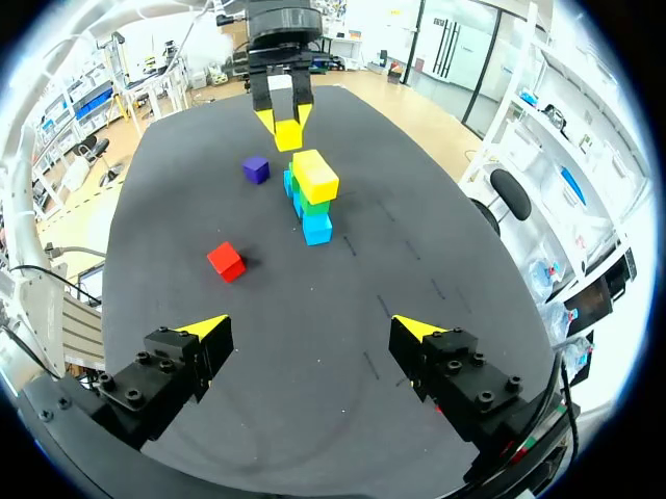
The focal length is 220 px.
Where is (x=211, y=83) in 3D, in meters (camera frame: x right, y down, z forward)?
(-1.761, -2.611, 2.588)

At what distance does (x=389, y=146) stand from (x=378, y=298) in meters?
0.341

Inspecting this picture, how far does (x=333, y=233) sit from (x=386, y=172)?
17.8 centimetres

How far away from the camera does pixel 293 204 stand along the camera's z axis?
1.037 feet

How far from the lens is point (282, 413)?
0.170 m

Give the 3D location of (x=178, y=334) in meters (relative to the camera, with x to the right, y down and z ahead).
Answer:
(-0.054, 0.035, 0.066)

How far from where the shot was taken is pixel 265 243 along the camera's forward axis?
0.277 m

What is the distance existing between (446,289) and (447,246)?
73 mm

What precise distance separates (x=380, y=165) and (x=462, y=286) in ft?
0.843

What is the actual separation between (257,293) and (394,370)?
0.178 meters

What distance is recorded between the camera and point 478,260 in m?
0.288

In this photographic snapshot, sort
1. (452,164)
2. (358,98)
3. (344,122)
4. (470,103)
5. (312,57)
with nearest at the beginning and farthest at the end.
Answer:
(312,57), (344,122), (358,98), (452,164), (470,103)

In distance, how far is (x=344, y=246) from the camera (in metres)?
0.283

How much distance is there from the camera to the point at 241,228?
0.287m

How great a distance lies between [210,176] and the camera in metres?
0.341

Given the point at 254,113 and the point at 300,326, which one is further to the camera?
the point at 254,113

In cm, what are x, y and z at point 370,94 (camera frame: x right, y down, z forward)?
(73.8, -211.7, 255.6)

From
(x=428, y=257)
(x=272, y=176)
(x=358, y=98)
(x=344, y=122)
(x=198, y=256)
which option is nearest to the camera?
(x=198, y=256)

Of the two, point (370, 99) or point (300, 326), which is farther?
point (370, 99)

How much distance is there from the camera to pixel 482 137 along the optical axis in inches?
90.47

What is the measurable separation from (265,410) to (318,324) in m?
0.112

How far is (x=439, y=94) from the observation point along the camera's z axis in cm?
275.5

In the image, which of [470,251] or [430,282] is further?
[470,251]
